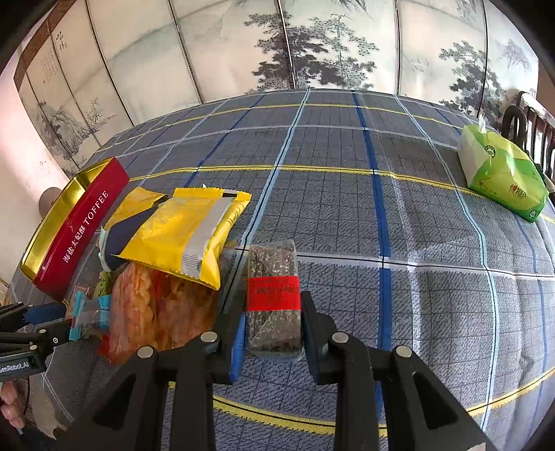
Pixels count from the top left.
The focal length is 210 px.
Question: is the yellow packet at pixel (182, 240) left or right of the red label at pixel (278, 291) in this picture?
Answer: left

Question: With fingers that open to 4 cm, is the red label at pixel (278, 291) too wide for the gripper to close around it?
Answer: nope

